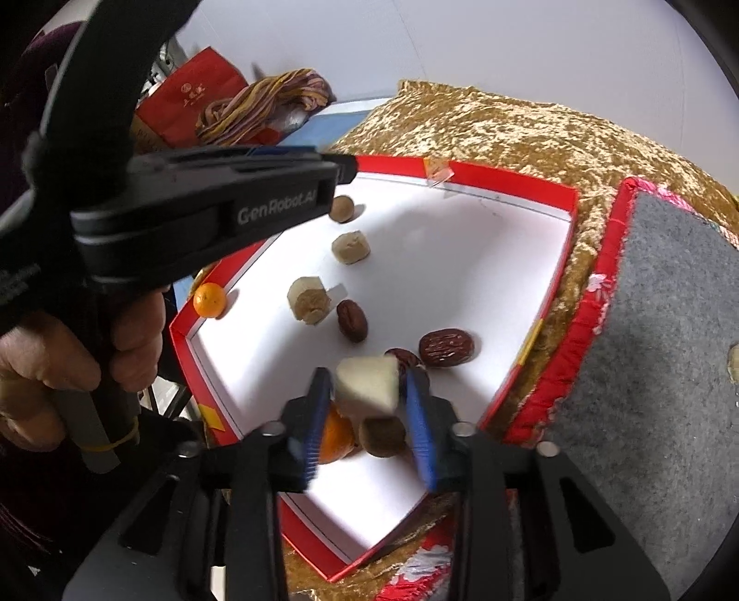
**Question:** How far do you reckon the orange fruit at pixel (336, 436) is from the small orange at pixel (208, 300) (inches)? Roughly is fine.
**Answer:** Around 7 in.

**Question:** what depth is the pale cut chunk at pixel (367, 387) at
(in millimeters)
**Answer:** Around 109 mm.

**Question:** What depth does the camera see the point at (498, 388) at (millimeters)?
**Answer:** Around 125 mm.

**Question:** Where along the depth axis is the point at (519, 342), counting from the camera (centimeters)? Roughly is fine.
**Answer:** Around 13 cm.

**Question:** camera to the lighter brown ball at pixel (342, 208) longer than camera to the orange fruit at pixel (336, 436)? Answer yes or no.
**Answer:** Yes.

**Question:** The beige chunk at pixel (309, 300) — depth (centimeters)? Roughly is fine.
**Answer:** Around 18 cm.

